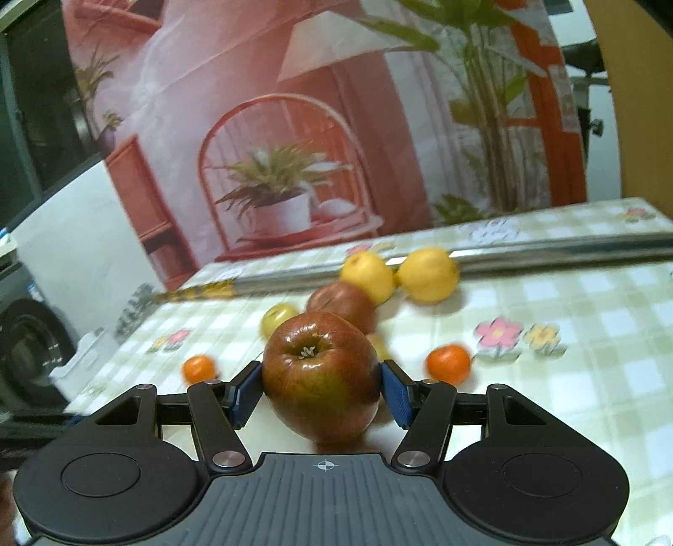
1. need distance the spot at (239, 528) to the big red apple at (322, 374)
about 3 in
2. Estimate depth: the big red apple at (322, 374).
about 5 in
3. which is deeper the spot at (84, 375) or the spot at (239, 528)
the spot at (84, 375)
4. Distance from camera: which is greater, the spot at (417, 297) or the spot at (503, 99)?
the spot at (503, 99)
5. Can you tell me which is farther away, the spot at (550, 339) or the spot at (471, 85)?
the spot at (471, 85)
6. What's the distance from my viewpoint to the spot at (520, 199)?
about 22 in
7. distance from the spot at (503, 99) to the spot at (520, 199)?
about 9 in
